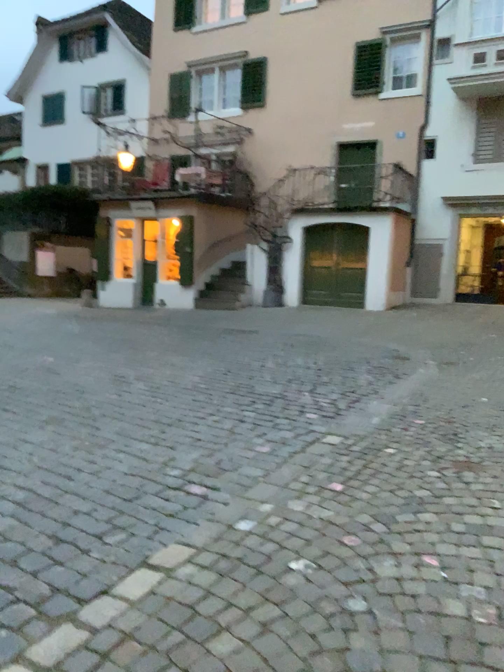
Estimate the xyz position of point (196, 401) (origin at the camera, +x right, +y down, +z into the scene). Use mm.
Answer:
(-466, 629, 4797)

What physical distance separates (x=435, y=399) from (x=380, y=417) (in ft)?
2.71

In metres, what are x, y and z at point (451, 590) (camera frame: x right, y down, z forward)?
(0.74, 0.97, 2.06)

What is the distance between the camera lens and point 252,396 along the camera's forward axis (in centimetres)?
500

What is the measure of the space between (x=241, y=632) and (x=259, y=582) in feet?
0.91

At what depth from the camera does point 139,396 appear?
16.0 ft

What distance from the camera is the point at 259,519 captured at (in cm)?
266

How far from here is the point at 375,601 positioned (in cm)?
201

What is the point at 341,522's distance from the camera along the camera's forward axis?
8.58 feet

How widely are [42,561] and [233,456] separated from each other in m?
1.45

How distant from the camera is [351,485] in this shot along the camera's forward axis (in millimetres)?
3047

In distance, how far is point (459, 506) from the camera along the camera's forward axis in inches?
109

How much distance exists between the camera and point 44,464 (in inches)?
131

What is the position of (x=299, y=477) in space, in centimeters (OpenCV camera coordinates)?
(27, 85, 317)

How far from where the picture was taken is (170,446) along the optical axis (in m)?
3.72

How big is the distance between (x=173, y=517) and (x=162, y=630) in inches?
32.2

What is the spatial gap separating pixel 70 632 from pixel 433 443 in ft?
8.60
